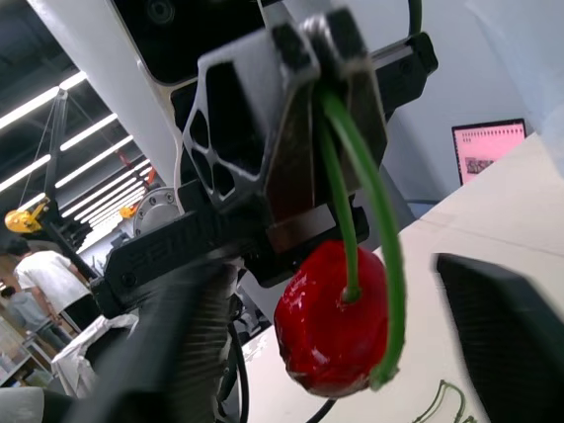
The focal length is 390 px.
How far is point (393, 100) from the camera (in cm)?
11.7
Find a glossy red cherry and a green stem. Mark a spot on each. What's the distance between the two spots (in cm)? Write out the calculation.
Glossy red cherry: at (332, 340), depth: about 8.2 cm
Green stem: at (352, 292), depth: about 8.3 cm
Offset across the image: about 1.1 cm
Depth offset = 8.3 - 8.2 = 0.1 cm
Straight-line distance = sqrt(offset across the image^2 + depth offset^2) = sqrt(1.1^2 + 0.1^2) = 1.1 cm
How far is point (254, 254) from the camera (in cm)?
10.9
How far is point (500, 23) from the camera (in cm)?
42.2
